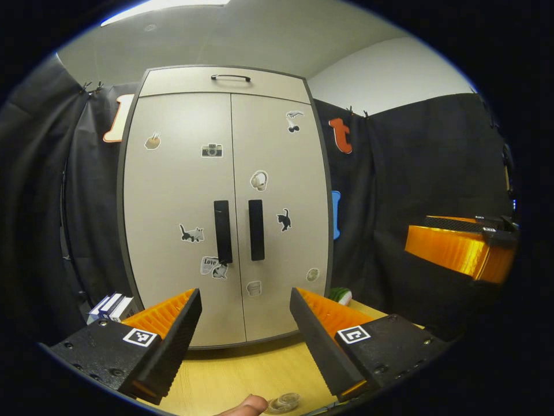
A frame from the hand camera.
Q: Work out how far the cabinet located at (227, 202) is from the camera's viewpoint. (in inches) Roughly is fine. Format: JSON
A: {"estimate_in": 13}
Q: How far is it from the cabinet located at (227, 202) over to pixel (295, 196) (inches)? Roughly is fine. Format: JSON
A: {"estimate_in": 7}
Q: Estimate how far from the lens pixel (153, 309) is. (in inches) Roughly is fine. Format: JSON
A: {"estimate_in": 3}
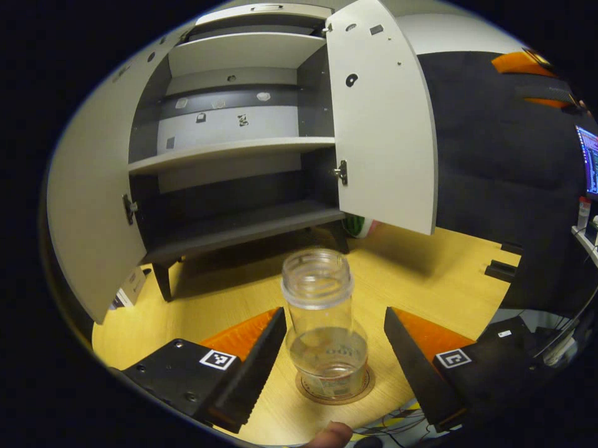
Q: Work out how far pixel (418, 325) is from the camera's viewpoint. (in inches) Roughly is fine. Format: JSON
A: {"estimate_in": 4}
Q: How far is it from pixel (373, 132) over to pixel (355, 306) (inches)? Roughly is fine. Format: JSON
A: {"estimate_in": 14}
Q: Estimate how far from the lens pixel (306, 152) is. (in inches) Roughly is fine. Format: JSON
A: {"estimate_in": 23}
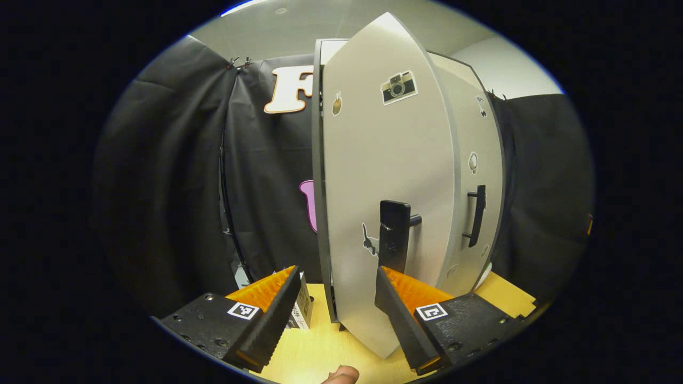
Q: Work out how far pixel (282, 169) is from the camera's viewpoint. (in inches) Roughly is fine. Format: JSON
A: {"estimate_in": 25}
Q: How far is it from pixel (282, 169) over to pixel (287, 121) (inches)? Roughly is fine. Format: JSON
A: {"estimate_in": 9}
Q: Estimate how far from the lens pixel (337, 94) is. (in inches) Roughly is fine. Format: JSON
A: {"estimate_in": 10}
